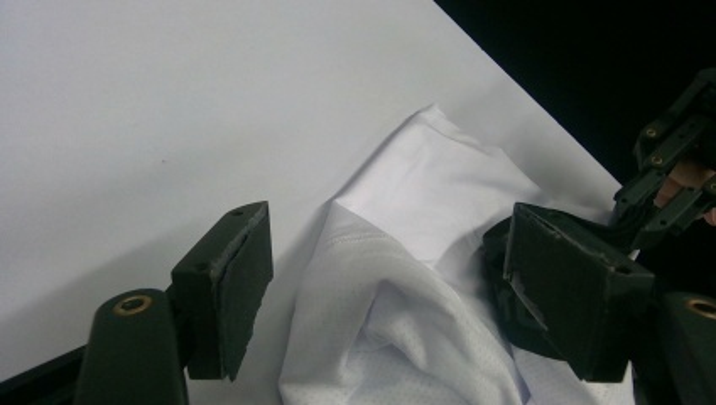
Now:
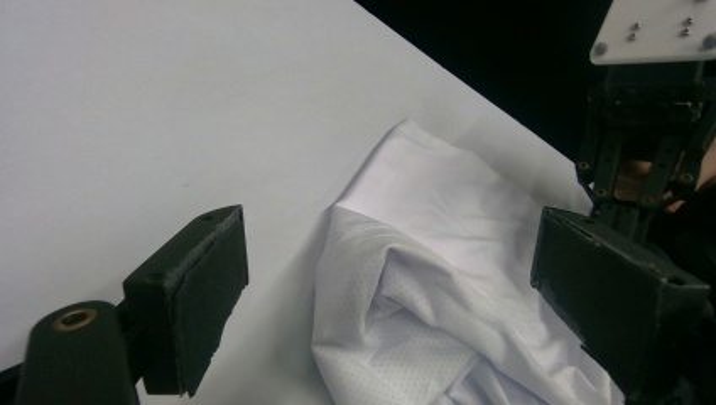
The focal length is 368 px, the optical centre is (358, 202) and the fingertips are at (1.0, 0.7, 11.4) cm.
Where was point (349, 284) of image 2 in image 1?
[334, 308]
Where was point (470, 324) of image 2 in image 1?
[468, 377]
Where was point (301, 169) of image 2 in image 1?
[302, 153]
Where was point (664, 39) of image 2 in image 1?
out of view
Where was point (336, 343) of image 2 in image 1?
[309, 382]
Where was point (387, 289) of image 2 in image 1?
[376, 323]
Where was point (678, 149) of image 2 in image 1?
out of view
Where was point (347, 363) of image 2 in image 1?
[320, 403]
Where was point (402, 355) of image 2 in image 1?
[387, 399]
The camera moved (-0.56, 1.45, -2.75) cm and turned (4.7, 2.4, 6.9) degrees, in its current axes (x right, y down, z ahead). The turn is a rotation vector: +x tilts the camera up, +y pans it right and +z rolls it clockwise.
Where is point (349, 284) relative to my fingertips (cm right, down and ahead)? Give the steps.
In image 1: (334, 308)
Lens distortion: small
Without the rotation = (334, 308) rotated by (-4.7, -2.4, -6.9) degrees = (333, 345)
Shift in y = 345 - 284 = 61 px
Pixels from centre = 345 - 202 = 143 px
Depth = (focal length * move down - pixels from centre * move ahead) / shift = (368 * 1.45 - 143 * (-2.75)) / 61 = (533.6 - (-393.25)) / 61 = 926.85 / 61 = 15.2 cm
Right of the camera = (x - centre x) * depth / focal length = (349 - 358) * 15.2 / 368 = -0.4 cm
Down from the camera = (y - centre y) * depth / focal length = (284 - 202) * 15.2 / 368 = 3.4 cm
Offset = (right, down, depth) - fingertips = (-0.4, 3.4, 15.2) - (1.0, 0.7, 11.4) = (-1.4, 2.7, 3.8) cm
Is that point where the fingertips would close? no
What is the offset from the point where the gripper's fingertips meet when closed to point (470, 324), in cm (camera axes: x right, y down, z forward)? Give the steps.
In image 1: (468, 377)
Lens distortion: small
Without the rotation = (468, 377) rotated by (-4.7, -2.4, -6.9) degrees = (478, 399)
Shift in y = 399 - 324 = 75 px
Pixels from centre = 399 - 202 = 197 px
Depth = (focal length * move down - pixels from centre * move ahead) / shift = (368 * 1.45 - 197 * (-2.75)) / 75 = (533.6 - (-541.75)) / 75 = 1075.35 / 75 = 14.3 cm
Right of the camera = (x - centre x) * depth / focal length = (470 - 358) * 14.3 / 368 = 4.4 cm
Down from the camera = (y - centre y) * depth / focal length = (324 - 202) * 14.3 / 368 = 4.7 cm
Offset = (right, down, depth) - fingertips = (4.4, 4.7, 14.3) - (1.0, 0.7, 11.4) = (3.4, 4.0, 2.9) cm
Is that point where the fingertips would close? no
